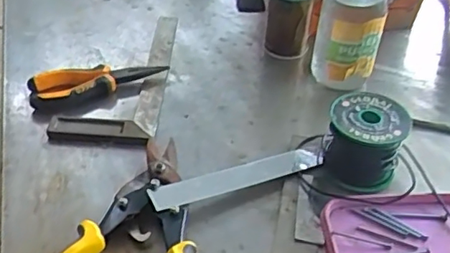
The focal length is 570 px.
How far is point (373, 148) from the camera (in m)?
0.508
